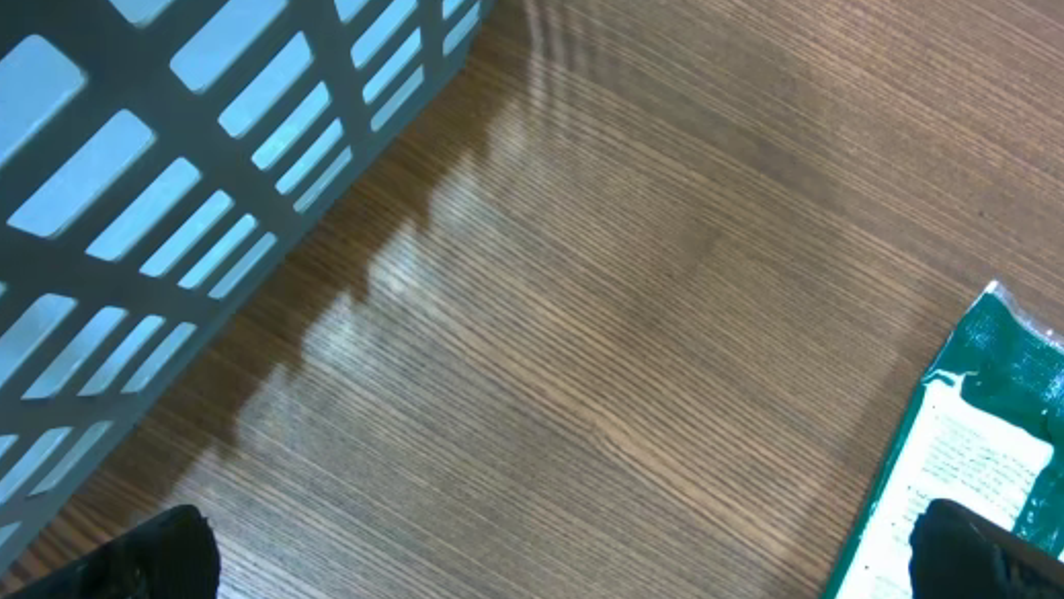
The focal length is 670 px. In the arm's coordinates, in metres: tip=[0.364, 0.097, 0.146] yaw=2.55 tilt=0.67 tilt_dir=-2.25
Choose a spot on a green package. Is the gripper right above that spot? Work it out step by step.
Green package: pixel (1036, 440)
Going straight down, the gripper lands at: (533, 484)
Gap right in the picture ≈ 0.194 m
Gap up in the picture ≈ 0.017 m
Picture right, in the arm's axes = (cos(yaw), sin(yaw)) = (cos(2.55), sin(2.55)) = (-0.830, 0.558)
Picture up, in the arm's axes = (-sin(yaw), cos(yaw)) = (-0.558, -0.830)
Move = gap right × picture right + gap up × picture up = 0.194 × (-0.830, 0.558) + 0.017 × (-0.558, -0.830) = (-0.171, 0.094) m
Target = tip + move = (0.364, 0.097) + (-0.171, 0.094) = (0.193, 0.191) m
Length of the move = √((-0.171)² + 0.094²) = 0.195 m
Lined up (within 0.02 m)? 0.195 ≥ 0.02, so no
